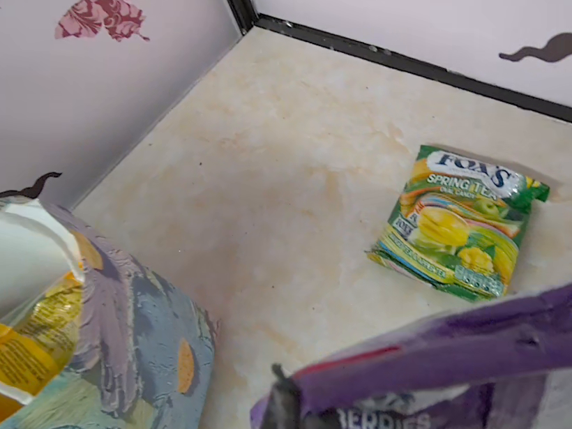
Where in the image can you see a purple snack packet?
(554,374)

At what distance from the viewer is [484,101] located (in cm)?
55.3

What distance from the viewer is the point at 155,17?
28.10 inches

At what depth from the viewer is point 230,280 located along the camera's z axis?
1.781 feet

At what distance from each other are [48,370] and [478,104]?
0.50 m

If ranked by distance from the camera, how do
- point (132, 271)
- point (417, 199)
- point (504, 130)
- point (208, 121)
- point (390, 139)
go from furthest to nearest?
point (208, 121) > point (390, 139) > point (504, 130) > point (417, 199) > point (132, 271)

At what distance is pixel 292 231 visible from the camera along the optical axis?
0.55 metres

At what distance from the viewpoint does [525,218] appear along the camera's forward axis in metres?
0.45

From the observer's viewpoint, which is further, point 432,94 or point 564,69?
point 432,94

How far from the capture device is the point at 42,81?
639 mm

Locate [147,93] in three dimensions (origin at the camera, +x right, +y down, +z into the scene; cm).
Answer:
(-23.0, -19.3, 76.5)

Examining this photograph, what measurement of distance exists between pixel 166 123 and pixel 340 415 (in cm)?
68.0

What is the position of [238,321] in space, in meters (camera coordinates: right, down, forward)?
(-0.049, 0.099, 0.515)

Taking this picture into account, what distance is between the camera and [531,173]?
1.606 ft

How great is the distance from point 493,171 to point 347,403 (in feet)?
1.40

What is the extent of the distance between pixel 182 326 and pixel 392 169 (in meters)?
0.29

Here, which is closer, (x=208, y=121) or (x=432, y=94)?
(x=432, y=94)

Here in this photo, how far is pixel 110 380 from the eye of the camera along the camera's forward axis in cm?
28.1
